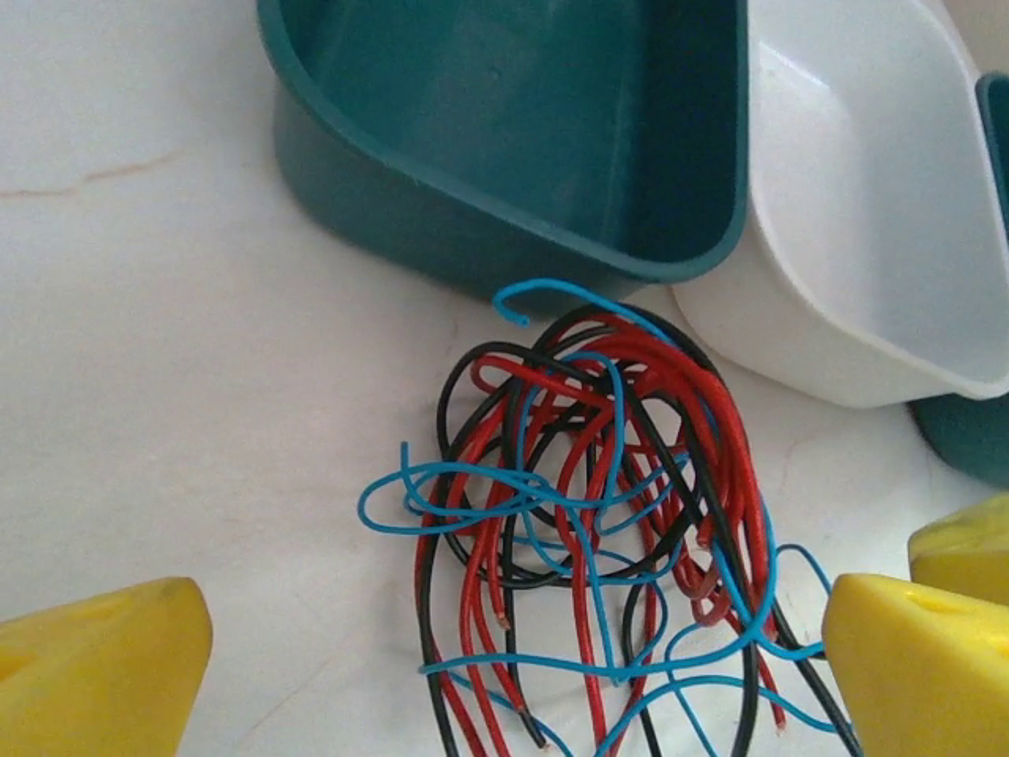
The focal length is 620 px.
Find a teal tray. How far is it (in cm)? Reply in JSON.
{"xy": [489, 142], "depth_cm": 25.5}
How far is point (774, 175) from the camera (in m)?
0.34
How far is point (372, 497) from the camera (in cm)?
19.2
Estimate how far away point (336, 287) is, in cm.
20.8
